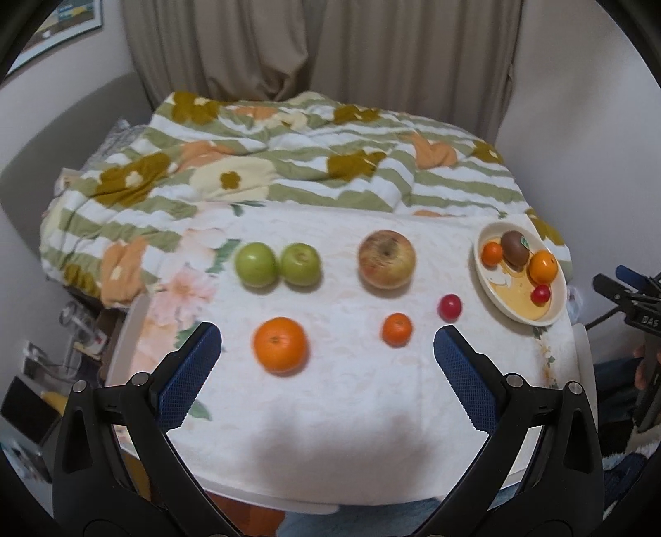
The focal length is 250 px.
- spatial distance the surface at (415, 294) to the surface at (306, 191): 494 millimeters
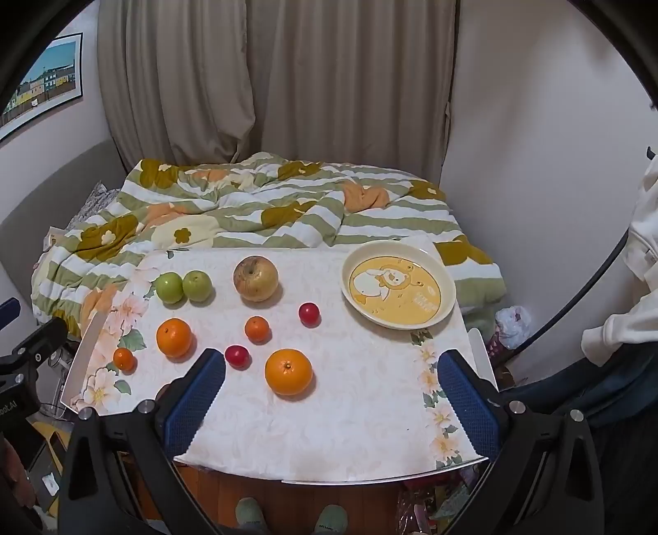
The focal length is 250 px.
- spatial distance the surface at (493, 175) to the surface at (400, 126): 709 millimeters
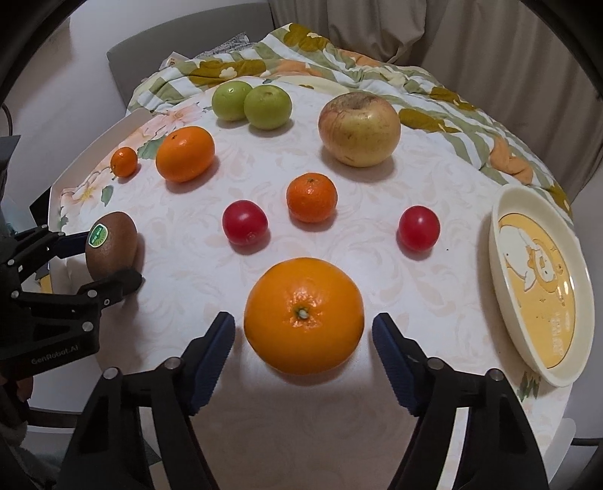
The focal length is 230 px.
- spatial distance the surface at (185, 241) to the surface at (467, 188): 270 millimeters
